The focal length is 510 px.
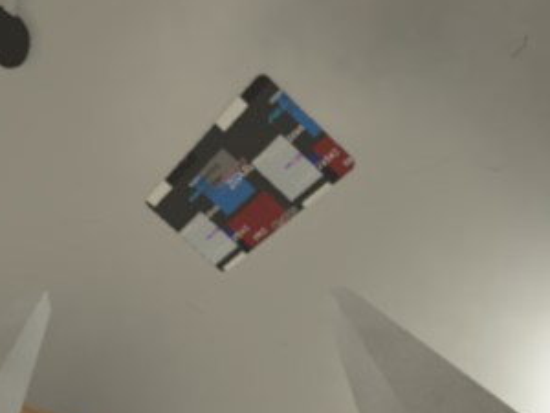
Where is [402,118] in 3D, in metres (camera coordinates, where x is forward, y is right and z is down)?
(0.208, 0.045, -0.032)

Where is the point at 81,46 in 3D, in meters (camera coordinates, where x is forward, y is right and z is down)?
(0.215, -0.084, -0.069)

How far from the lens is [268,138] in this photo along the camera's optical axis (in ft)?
0.720

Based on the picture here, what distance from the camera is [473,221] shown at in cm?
22.3

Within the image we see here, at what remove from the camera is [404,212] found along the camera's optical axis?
22.6 cm

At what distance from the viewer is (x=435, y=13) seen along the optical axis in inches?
7.53

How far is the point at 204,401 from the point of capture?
30.6 cm

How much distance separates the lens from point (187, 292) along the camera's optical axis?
26.8 cm

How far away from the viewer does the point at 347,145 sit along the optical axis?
21.7 cm

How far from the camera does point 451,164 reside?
0.214 m

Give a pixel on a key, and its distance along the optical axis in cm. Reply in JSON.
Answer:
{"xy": [6, 24], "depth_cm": 21.2}

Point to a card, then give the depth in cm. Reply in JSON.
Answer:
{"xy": [248, 175], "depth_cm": 22.9}
